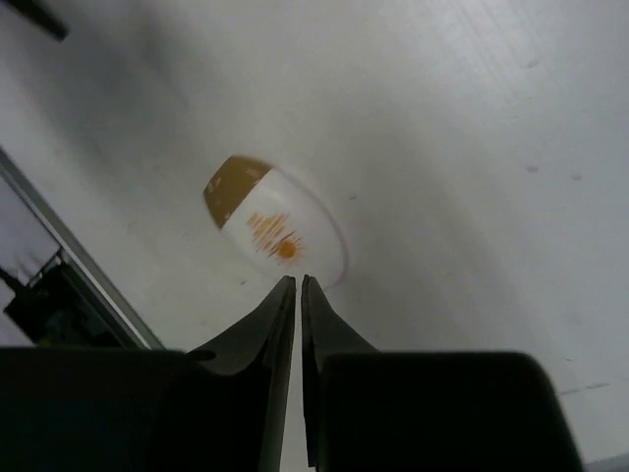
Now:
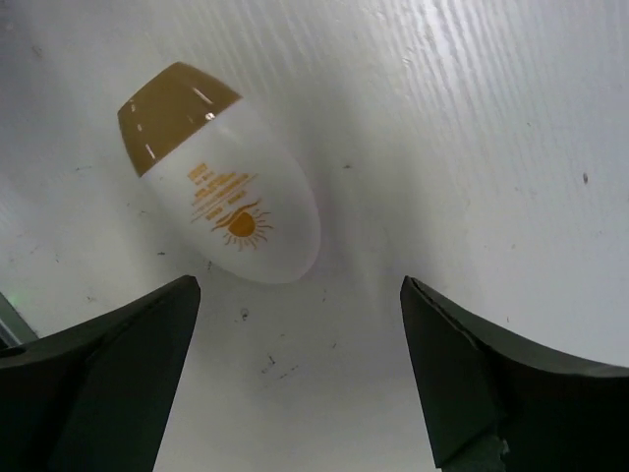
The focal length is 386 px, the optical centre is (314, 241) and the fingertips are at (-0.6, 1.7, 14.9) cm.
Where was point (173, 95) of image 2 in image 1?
[233, 176]
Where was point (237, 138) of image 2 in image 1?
[273, 191]
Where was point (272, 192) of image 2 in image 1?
[301, 223]
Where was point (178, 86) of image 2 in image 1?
[235, 170]
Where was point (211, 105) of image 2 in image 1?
[257, 177]
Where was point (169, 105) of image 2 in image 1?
[231, 183]
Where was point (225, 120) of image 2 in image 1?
[265, 182]
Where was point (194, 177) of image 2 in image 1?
[251, 223]
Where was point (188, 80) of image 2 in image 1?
[241, 165]
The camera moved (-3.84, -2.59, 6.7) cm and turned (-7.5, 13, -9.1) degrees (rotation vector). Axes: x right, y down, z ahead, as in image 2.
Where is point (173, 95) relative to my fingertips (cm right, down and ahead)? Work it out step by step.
In image 1: (233, 176)
Lens distortion: small
With the camera's turn undone = (233, 176) rotated by (7.5, -13, 9.1) degrees = (148, 94)
Disparity in x = 148 - 173 = -25 px
Pixels from centre = 148 - 314 = -166 px
Depth = (focal length · move right - pixels from centre · move ahead) / disparity = (386 · (-3.84) - (-166) · 6.7) / (-25) = (-1482.24 - (-1112.2)) / (-25) = -370.04 / (-25) = 14.8 cm
Right of the camera = (x - centre x) · depth / focal length = (173 - 314) · 14.8 / 386 = -5.4 cm
Down from the camera = (y - centre y) · depth / focal length = (95 - 241) · 14.8 / 386 = -5.6 cm
From the fingertips = (right, down, depth) - fingertips = (-5.4, -5.6, 14.8) - (-0.6, 1.7, 14.9) = (-4.8, -7.3, -0.1) cm
Between the fingers? no
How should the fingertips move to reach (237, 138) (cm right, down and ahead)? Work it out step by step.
In image 1: (273, 191)
Lens distortion: small
With the camera's turn undone = (273, 191) rotated by (7.5, -13, 9.1) degrees = (192, 121)
Disparity in x = 192 - 237 = -45 px
Pixels from centre = 192 - 314 = -122 px
Depth = (focal length · move right - pixels from centre · move ahead) / disparity = (386 · (-3.84) - (-122) · 6.7) / (-45) = (-1482.24 - (-817.4)) / (-45) = -664.84 / (-45) = 14.8 cm
Right of the camera = (x - centre x) · depth / focal length = (237 - 314) · 14.8 / 386 = -3.0 cm
Down from the camera = (y - centre y) · depth / focal length = (138 - 241) · 14.8 / 386 = -3.9 cm
From the fingertips = (right, down, depth) - fingertips = (-3.0, -3.9, 14.8) - (-0.6, 1.7, 14.9) = (-2.4, -5.6, -0.1) cm
Between the fingers? no
